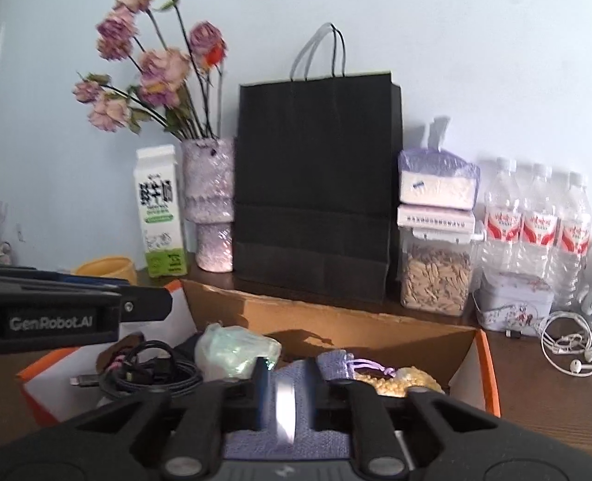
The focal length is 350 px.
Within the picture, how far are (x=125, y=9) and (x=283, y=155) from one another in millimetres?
364

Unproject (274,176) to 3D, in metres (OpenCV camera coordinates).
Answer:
(-0.034, -0.101, 0.533)

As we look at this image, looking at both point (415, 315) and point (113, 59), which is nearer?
point (415, 315)

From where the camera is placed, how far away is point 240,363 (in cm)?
22.7

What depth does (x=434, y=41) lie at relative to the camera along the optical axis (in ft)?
1.538

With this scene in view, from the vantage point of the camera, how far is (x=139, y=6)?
442 mm

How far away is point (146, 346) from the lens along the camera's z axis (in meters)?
0.269

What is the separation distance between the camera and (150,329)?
336mm

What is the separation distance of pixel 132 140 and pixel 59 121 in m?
0.438

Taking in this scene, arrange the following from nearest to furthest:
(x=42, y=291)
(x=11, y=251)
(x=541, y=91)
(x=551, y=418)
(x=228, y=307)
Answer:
(x=42, y=291), (x=551, y=418), (x=228, y=307), (x=541, y=91), (x=11, y=251)

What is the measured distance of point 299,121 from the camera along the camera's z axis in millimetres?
499

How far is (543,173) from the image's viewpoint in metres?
0.423

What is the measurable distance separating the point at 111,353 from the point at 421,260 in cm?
39.3

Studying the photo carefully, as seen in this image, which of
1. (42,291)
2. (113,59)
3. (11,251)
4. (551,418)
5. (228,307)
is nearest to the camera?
(42,291)

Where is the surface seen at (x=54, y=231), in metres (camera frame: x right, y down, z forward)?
(-0.909, -0.062, 1.077)

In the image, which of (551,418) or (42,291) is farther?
(551,418)

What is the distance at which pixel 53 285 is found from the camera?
0.100 m

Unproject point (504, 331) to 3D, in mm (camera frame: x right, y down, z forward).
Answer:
(285, 114, 395)

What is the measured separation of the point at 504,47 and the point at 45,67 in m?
1.402

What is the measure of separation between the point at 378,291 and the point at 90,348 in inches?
15.01

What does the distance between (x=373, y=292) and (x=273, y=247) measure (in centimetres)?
17.5

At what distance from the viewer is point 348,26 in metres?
0.520

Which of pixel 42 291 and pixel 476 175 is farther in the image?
pixel 476 175
